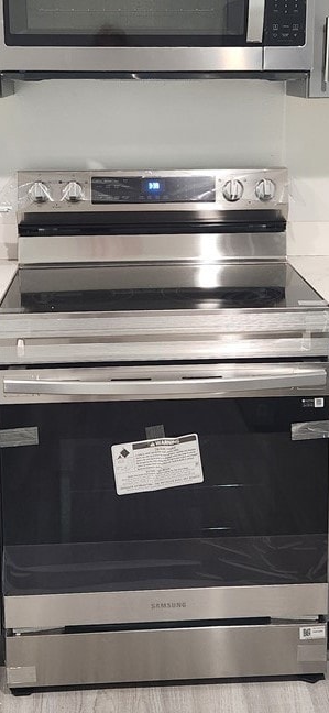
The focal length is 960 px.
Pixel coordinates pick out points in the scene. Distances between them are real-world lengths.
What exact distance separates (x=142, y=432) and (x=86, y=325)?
0.27 m

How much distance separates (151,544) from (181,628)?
0.22 meters

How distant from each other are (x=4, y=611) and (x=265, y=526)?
24.5 inches

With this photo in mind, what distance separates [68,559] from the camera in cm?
224

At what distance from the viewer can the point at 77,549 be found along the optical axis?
2232mm

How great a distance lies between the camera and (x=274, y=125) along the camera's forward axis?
2610 mm

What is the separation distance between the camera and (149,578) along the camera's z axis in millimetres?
2266

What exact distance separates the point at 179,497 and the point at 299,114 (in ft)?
3.64

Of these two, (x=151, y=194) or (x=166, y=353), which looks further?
(x=151, y=194)

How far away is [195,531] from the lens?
7.34 feet

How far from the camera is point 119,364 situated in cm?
211

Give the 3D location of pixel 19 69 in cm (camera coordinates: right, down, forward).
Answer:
(-34, -67, 219)

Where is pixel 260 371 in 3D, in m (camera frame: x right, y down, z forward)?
(0.21, 0.03, 2.14)

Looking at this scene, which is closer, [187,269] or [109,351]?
[109,351]

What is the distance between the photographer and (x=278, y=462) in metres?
2.21

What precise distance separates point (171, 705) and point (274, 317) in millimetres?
912

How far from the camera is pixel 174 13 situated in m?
2.18

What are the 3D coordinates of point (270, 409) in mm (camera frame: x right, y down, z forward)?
(235, 116, 2169)

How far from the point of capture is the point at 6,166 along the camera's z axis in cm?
260

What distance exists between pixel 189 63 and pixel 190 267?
0.54 m

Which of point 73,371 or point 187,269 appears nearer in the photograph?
point 73,371
